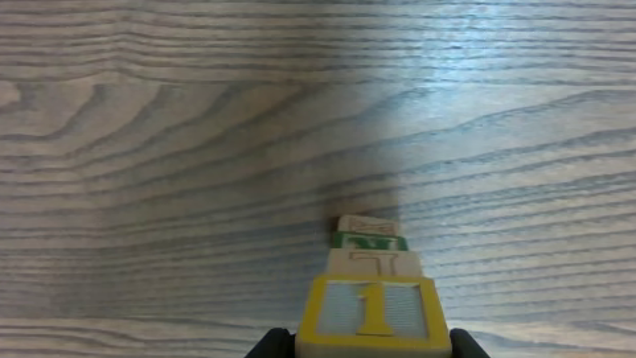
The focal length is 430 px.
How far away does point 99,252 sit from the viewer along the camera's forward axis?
0.745 feet

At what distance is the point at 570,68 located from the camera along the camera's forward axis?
0.184 m

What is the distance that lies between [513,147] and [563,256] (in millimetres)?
64

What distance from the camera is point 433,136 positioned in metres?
0.197

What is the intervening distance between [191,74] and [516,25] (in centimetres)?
14.6

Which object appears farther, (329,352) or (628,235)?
(628,235)

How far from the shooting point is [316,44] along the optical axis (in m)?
0.193

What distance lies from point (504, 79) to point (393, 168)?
0.064 m

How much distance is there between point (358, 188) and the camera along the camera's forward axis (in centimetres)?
20.6

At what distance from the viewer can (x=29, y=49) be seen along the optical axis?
207 millimetres

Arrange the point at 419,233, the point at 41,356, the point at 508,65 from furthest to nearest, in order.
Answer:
the point at 41,356, the point at 419,233, the point at 508,65

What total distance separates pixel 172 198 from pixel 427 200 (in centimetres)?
12.4

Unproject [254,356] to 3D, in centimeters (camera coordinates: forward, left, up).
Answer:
(8.1, 1.2, -3.4)

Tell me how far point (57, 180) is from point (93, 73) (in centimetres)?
5.6

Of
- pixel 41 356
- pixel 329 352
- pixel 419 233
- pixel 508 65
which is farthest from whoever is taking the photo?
pixel 41 356

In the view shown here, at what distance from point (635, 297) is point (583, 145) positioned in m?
0.089

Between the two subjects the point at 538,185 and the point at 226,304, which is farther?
the point at 226,304

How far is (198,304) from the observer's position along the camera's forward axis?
0.751 feet

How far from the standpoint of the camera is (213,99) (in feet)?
0.667

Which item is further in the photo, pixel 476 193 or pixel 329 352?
pixel 476 193

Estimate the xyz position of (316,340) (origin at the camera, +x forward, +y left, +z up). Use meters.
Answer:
(0.080, 0.000, -0.030)

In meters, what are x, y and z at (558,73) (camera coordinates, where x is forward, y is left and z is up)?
(0.185, -0.108, 0.048)

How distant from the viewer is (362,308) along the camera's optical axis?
8.8cm
